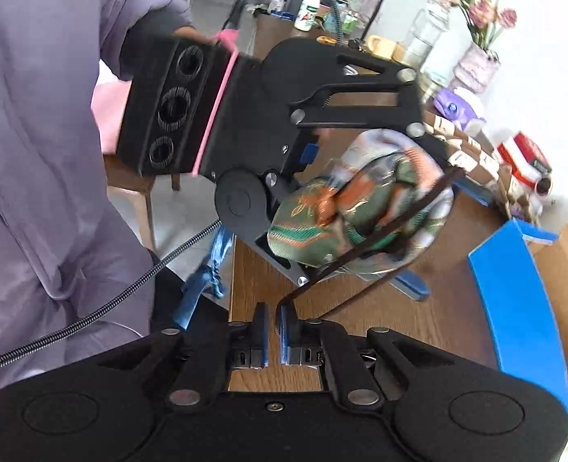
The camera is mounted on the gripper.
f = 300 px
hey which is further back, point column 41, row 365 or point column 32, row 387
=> Point column 41, row 365.
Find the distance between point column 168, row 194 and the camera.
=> 117.6 cm.
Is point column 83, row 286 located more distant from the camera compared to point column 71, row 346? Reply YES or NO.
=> YES.
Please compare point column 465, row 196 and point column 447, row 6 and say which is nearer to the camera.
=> Point column 465, row 196.
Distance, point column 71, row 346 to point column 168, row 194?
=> 100.4 cm.
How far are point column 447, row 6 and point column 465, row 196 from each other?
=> 66.0 cm.
